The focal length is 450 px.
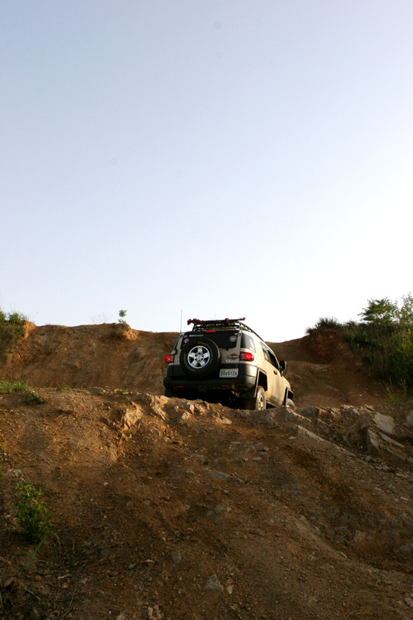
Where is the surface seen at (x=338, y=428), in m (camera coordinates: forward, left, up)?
(8.12, -2.36, -2.11)

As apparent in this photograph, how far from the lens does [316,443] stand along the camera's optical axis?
693 cm

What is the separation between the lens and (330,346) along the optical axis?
77.9 ft

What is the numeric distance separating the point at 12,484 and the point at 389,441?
19.4ft

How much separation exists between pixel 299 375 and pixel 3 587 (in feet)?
61.6

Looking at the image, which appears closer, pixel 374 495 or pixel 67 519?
pixel 67 519

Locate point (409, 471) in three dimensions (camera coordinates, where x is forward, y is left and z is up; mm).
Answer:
(6922, -3104, -2463)

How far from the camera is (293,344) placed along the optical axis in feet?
82.5

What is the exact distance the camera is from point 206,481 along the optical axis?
5.20m

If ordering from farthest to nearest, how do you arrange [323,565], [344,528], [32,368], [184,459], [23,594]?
[32,368] → [184,459] → [344,528] → [323,565] → [23,594]

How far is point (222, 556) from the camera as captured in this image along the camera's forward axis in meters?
3.84

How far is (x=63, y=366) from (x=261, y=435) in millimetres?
15176

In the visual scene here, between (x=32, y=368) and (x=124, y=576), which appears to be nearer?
(x=124, y=576)

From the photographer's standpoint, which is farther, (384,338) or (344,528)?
(384,338)

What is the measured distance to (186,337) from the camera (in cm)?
964

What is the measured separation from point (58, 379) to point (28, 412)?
565 inches

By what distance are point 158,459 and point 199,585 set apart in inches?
89.3

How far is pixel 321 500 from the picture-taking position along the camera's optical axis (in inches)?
209

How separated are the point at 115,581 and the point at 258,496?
210 centimetres

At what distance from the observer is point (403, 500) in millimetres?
5641

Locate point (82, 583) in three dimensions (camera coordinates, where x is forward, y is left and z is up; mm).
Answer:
(3389, 928, -2039)

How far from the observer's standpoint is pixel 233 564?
3.75 meters

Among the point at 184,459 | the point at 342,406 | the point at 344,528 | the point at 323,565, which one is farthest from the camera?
the point at 342,406
